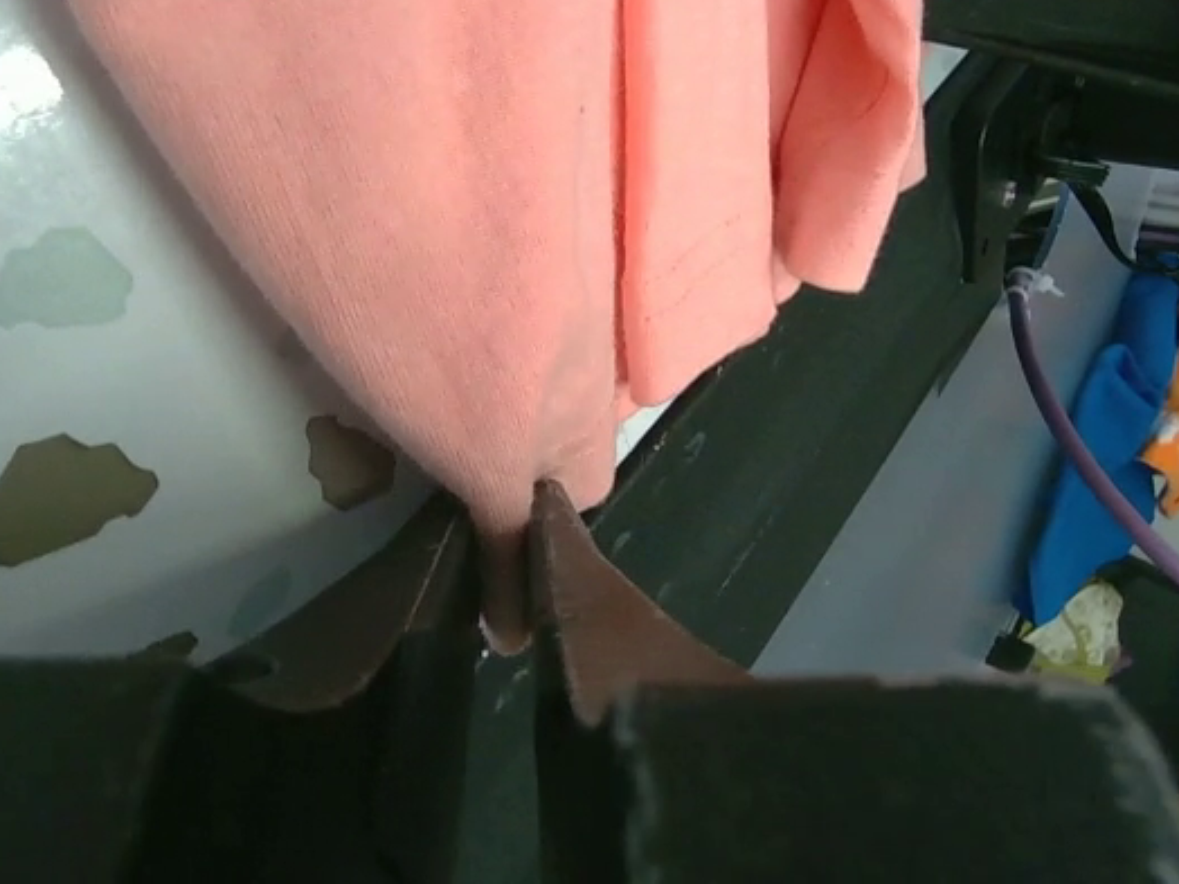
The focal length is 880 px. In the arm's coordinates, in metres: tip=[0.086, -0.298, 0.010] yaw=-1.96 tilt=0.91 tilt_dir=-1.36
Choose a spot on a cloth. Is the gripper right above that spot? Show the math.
Cloth: at (525, 169)
Where the gripper would land: (481, 484)
Offset right in the image: about -0.006 m (measured in the arm's xy plane; from this camera angle, the point appears right of the landing spot)
Offset up in the image: about 0.057 m
Image right, in the arm's axes = (cos(yaw), sin(yaw)) = (cos(-1.96), sin(-1.96)) = (-0.379, -0.925)
Image up, in the arm's axes = (-sin(yaw), cos(yaw)) = (0.925, -0.379)
Move = offset right * image right + offset up * image up = -0.006 * (-0.379, -0.925) + 0.057 * (0.925, -0.379) = (0.055, -0.016) m
Target = tip + move = (0.086, -0.298) + (0.055, -0.016) = (0.141, -0.314) m
Length of the move = sqrt(0.055^2 + (-0.016)^2) = 0.057 m
Lined up (within 0.02 m)? 0.057 >= 0.02, so no
